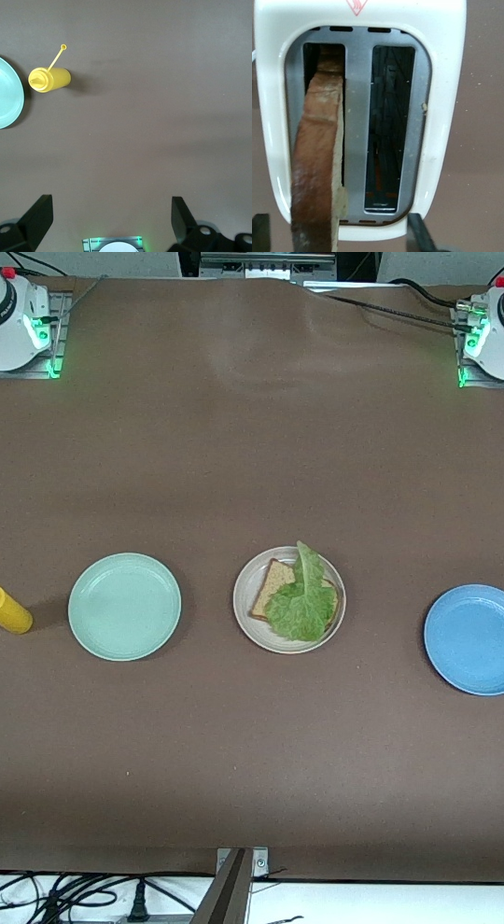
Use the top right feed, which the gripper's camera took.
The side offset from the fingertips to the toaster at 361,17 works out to 0.5 inches right.
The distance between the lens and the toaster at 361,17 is 6.2 inches.
